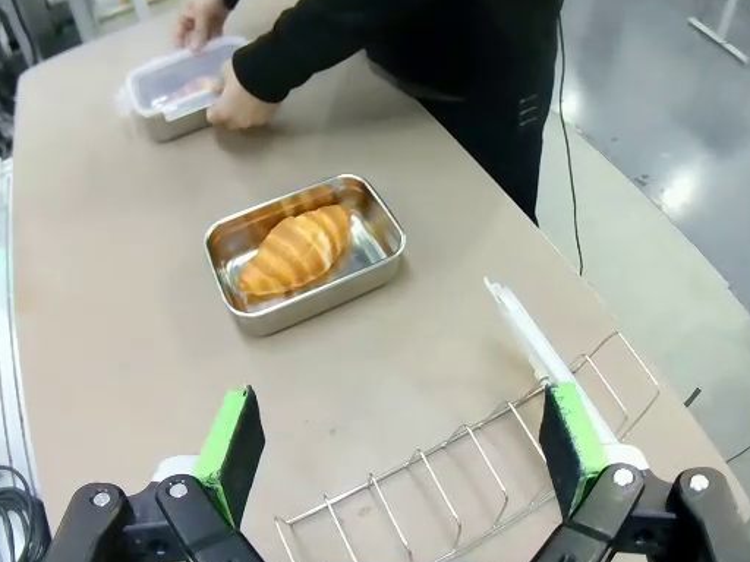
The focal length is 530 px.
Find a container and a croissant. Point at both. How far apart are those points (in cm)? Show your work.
Container: at (369, 231), depth: about 58.5 cm
Croissant: at (303, 243), depth: about 52.9 cm
Offset across the image: about 6.7 cm
Depth offset = 58.5 - 52.9 = 5.6 cm
Total distance = sqrt(offset across the image^2 + depth offset^2) = sqrt(6.7^2 + 5.6^2) = 8.7 cm
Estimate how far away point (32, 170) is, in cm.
68.7
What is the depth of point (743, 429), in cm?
121.1
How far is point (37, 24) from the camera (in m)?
2.10
